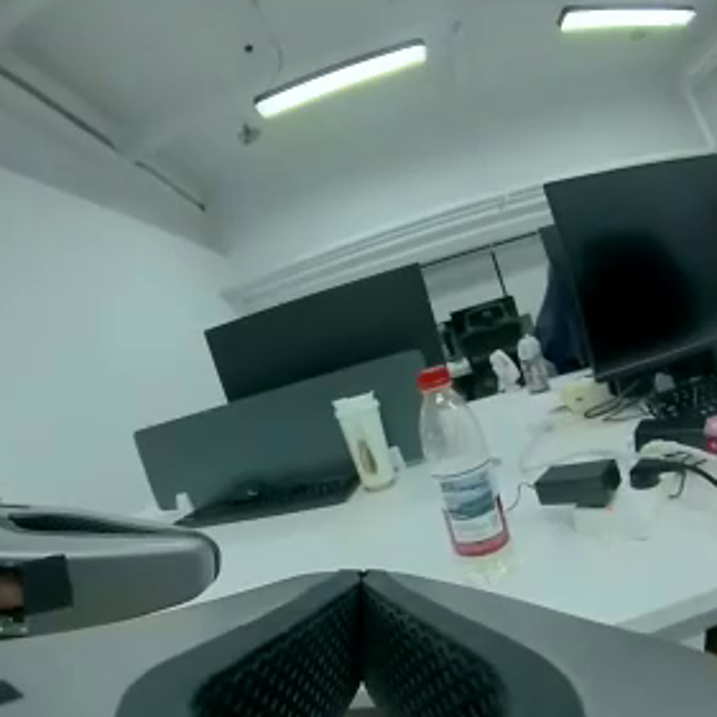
the bottle real width: 5.9 centimeters
est. length of the bottle: 19.3 centimeters
the bottle camera distance: 35.5 centimeters
